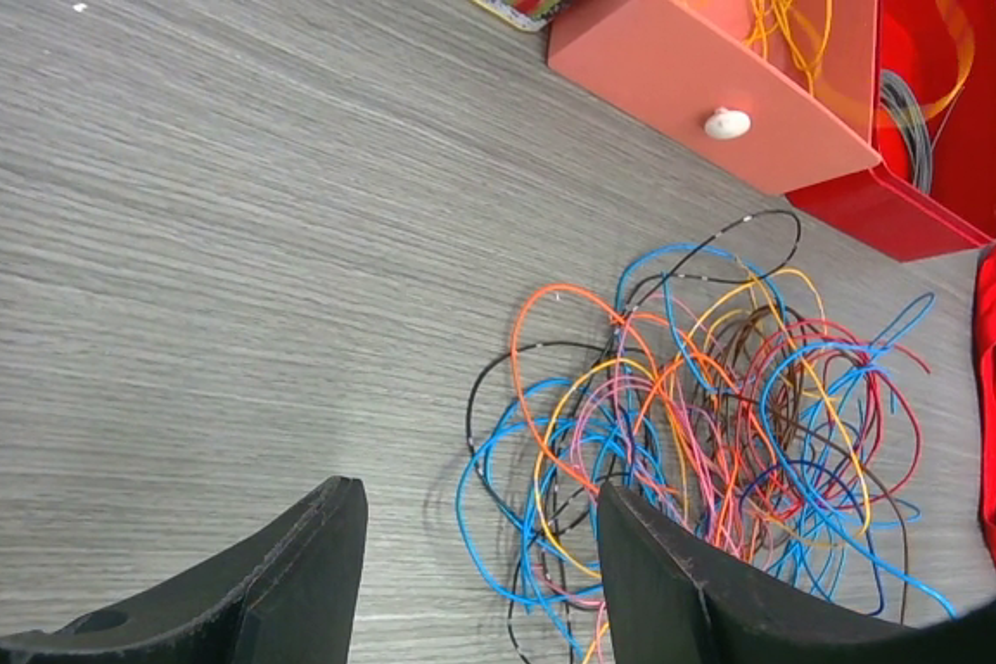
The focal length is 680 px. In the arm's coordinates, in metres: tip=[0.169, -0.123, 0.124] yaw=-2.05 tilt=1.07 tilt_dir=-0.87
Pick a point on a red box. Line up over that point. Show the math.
Red box: pixel (870, 206)
Where the gripper would land: (297, 486)
Error right in the picture ≈ 0.346 m
Error up in the picture ≈ 0.169 m
Picture right, in the arm's axes = (cos(yaw), sin(yaw)) = (cos(-2.05), sin(-2.05)) = (-0.461, -0.887)
Picture up, in the arm's axes = (-sin(yaw), cos(yaw)) = (0.887, -0.461)
Move = error right × picture right + error up × picture up = 0.346 × (-0.461, -0.887) + 0.169 × (0.887, -0.461) = (-0.010, -0.385) m
New position = tip + move = (0.169, -0.123) + (-0.010, -0.385) = (0.159, -0.508) m
Distance to move = √((-0.010)² + (-0.385)²) = 0.385 m
Lined up before moving (within 0.02 m)? 0.385 ≥ 0.02, so no
